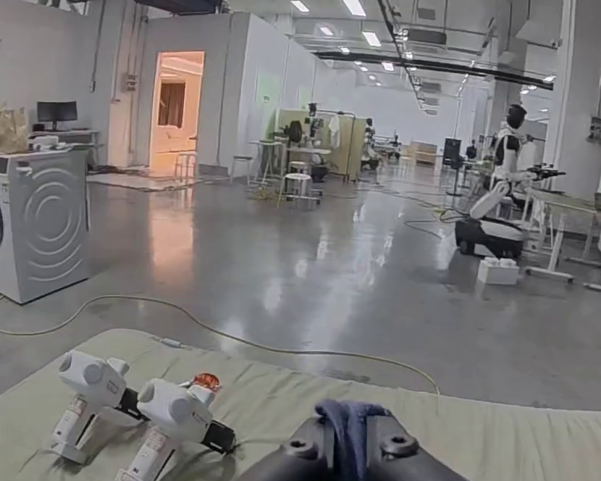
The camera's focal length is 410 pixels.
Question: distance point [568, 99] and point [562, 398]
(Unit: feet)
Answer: Close to 15.1 ft.

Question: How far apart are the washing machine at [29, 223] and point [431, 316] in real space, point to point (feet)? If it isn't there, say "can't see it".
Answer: 8.1 ft

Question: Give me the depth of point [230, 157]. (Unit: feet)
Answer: 22.3 ft from the camera.

